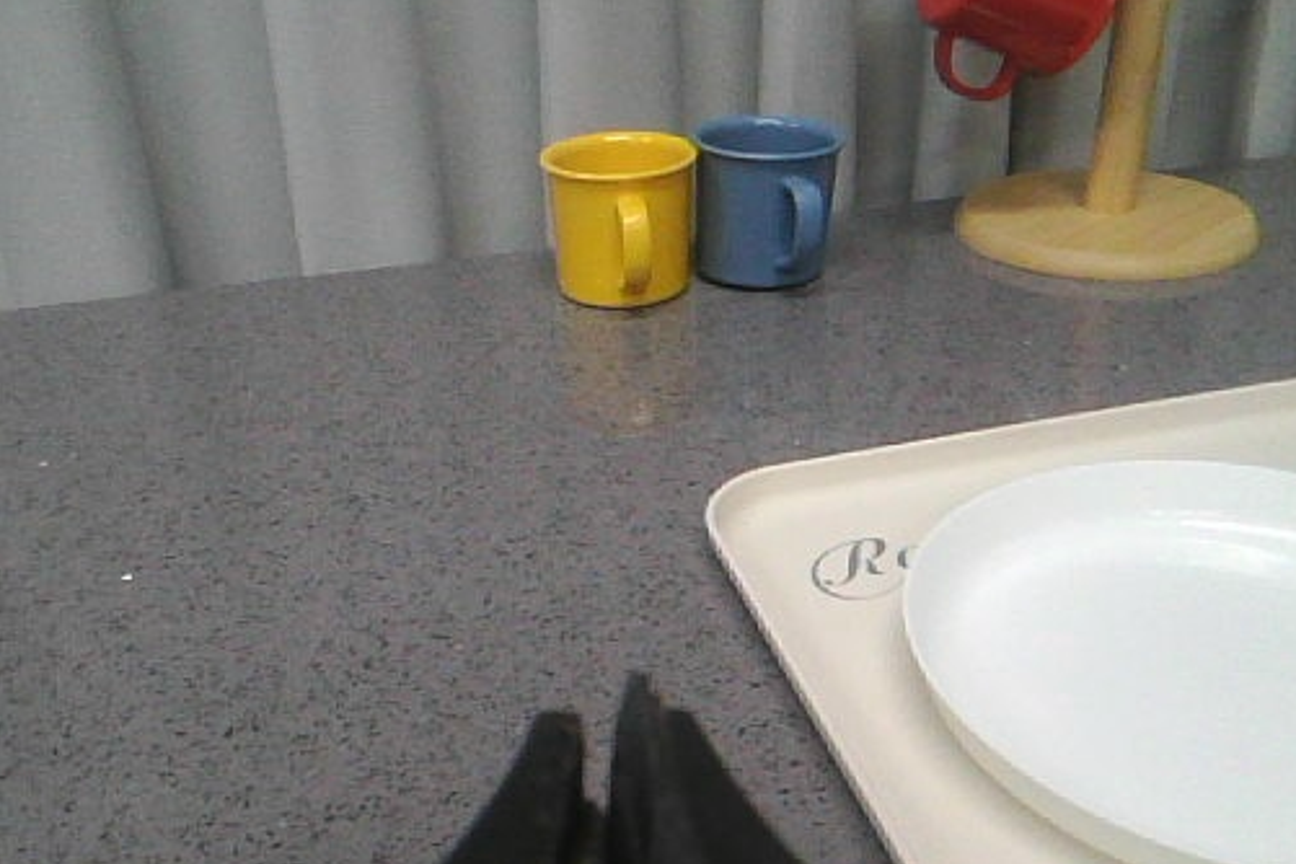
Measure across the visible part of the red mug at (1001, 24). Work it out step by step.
Physical size ≈ 7.7 cm
Edge pixels: (929, 24), (1105, 24)
Size in the image = 1105 - 929 = 176 px
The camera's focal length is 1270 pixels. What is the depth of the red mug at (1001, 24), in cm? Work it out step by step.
Distance = focal length * physical size / size in the image = 1270 * 7.7 / 176 = 55.6 cm
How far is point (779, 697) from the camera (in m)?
0.36
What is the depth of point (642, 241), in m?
0.58
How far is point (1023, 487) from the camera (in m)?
0.41
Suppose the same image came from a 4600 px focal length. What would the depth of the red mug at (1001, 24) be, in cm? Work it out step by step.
Distance = focal length * physical size / size in the image = 4600 * 7.7 / 176 = 201.2 cm
